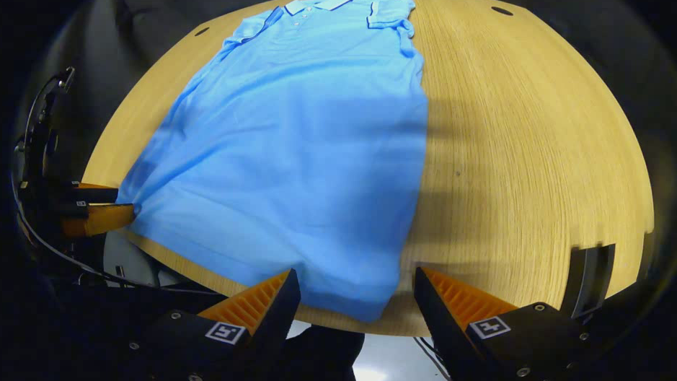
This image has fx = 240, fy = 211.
Prompt: Tell me the distance from the camera to the point at 468,63. I need it in cm.
Response: 19.2 cm.

Prompt: Check whether the point at 289,304 lies at a greater depth than the point at 332,130.
Response: Nope.

Prompt: Measure how far the point at 378,25 and the point at 432,186 are from each other. I need it in cm.
Response: 26.5 cm.

Prompt: How much more depth does the point at 378,25 have than the point at 432,186? I need it in cm.
Response: 8.2 cm.

Prompt: How far is the point at 332,130 located from the point at 523,242? I need it in cm.
Response: 17.8 cm.

